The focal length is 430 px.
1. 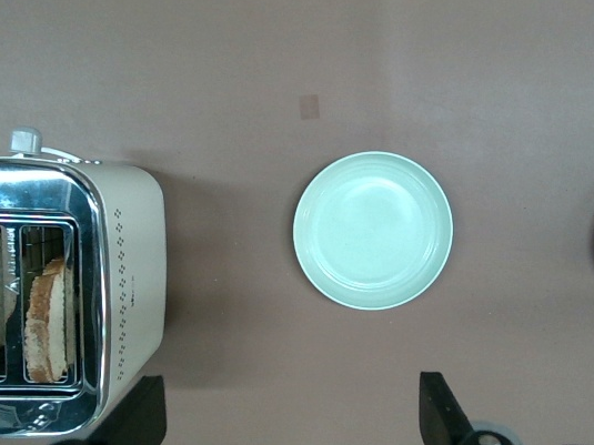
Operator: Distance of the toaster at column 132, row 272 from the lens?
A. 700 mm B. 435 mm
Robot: B
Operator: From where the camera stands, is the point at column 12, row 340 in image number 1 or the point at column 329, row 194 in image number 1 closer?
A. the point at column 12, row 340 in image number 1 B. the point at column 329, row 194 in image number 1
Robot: A
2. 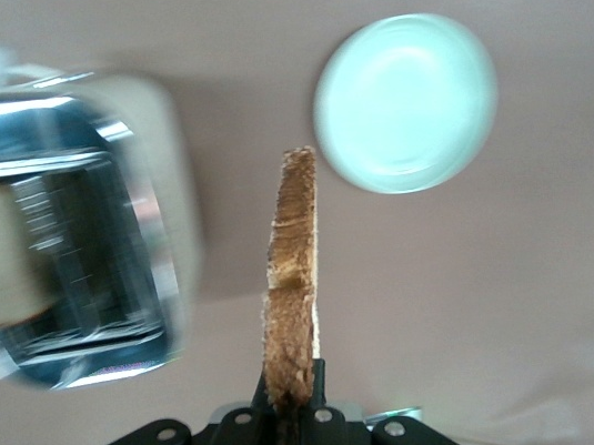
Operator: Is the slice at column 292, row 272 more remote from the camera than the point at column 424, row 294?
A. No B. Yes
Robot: A
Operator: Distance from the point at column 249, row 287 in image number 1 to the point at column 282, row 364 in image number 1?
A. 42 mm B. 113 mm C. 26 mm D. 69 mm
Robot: B
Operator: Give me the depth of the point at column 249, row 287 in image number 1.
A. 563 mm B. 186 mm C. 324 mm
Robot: A
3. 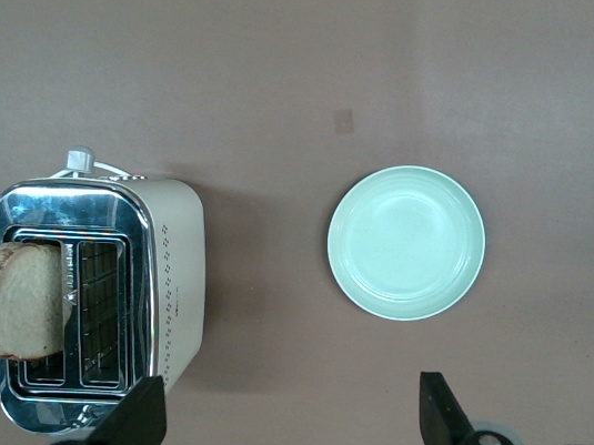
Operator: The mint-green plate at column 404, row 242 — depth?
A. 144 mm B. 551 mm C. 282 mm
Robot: B
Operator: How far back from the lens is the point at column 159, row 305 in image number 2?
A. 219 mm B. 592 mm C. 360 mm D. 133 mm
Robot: C
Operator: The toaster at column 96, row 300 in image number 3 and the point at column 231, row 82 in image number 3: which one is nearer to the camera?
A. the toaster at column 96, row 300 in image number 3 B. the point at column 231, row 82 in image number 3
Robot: A
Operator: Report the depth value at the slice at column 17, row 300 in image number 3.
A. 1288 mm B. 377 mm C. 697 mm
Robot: B
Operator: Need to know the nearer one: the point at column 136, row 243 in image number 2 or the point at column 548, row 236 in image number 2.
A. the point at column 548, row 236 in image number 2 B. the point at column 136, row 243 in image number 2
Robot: B
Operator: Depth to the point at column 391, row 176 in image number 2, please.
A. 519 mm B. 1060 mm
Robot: A
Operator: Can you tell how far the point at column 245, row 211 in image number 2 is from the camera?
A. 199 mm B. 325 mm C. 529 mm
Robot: C
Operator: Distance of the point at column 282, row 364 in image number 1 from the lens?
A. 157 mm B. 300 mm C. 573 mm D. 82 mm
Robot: C
